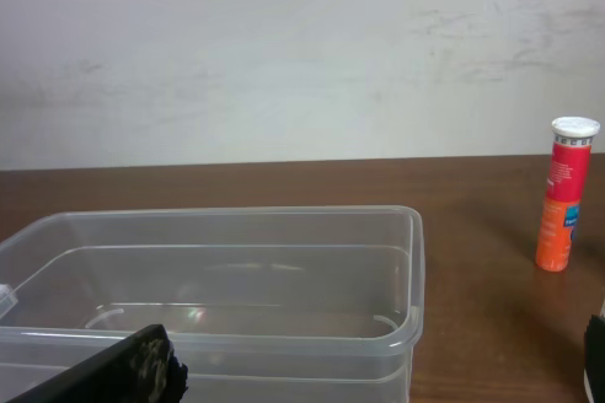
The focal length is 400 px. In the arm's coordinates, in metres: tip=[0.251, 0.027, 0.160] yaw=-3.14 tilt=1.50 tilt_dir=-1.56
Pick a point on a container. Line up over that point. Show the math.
Container: at (279, 288)
Going straight down, the gripper lands: below the image
Offset right in the image ≈ -0.085 m
Offset up in the image ≈ 0.197 m
Image right, in the arm's axes = (cos(yaw), sin(yaw)) = (cos(-3.14), sin(-3.14)) = (-1.000, -0.002)
Image up, in the arm's axes = (-sin(yaw), cos(yaw)) = (0.002, -1.000)
Move = offset right × image right + offset up × image up = -0.085 × (-1.000, -0.002) + 0.197 × (0.002, -1.000) = (0.085, -0.197) m
Target = tip + move = (0.251, 0.027) + (0.085, -0.197) = (0.336, -0.170) m
Distance to move = √(0.085² + (-0.197)²) = 0.215 m
Lined up already (within 0.02 m)? 0.215 ≥ 0.02, so no
